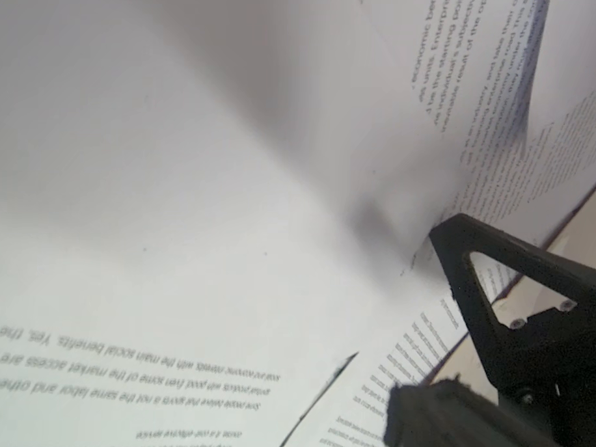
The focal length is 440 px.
(1) Judge whether pixel (25, 241) lies more than 11 centimetres away from the camera.
Solution: No.
(2) Judge whether pixel (49, 49) lies more than 10 centimetres away from the camera.
Solution: No.
(3) Judge whether pixel (4, 441) lies more than 20 centimetres away from the camera.
Solution: No.
(4) Judge whether pixel (275, 267) lies more than 20 centimetres away from the camera.
Solution: No.
